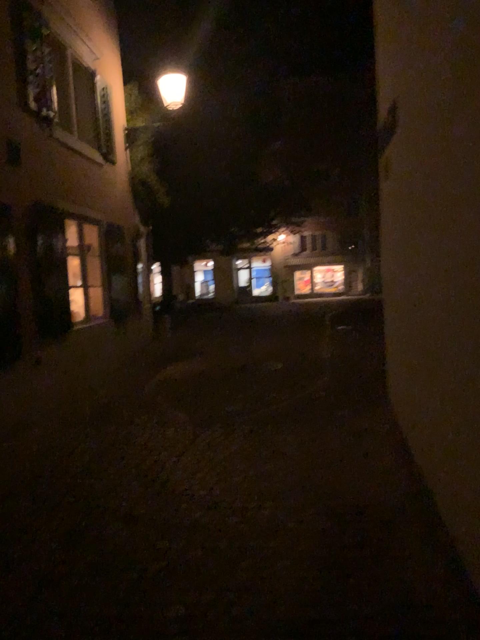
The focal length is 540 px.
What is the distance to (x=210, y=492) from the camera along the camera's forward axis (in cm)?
359

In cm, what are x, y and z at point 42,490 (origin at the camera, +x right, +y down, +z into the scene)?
(-138, 125, 377)

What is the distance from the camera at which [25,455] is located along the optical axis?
4438 mm

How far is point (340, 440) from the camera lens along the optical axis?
437 centimetres

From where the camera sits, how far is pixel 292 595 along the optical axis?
2.44 m

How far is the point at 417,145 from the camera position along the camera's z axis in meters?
3.14

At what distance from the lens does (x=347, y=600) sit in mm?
2371

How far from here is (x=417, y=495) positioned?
325 centimetres

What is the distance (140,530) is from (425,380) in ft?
6.32

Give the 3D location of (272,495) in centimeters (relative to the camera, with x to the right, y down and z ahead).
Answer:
(22, 118, 346)

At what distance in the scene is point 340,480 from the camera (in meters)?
3.59

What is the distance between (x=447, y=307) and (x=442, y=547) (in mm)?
1232

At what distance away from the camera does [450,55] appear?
2307 mm

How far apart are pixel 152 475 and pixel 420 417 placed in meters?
1.95

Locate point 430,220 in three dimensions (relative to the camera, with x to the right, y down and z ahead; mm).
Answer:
(1027, -500, 2875)

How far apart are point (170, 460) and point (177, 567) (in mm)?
1530

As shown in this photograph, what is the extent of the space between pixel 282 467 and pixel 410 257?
1741 mm
